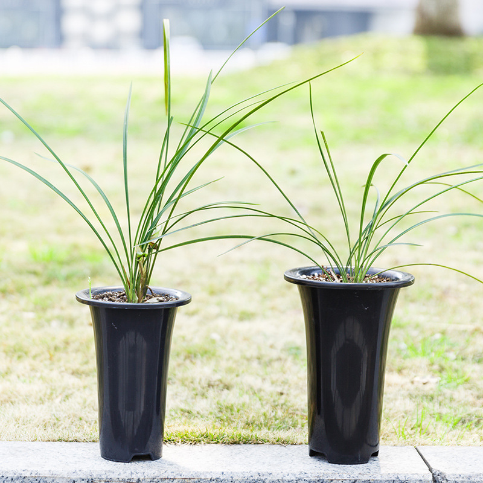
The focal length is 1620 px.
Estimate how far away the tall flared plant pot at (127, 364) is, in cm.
174.3
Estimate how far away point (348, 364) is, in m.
1.752
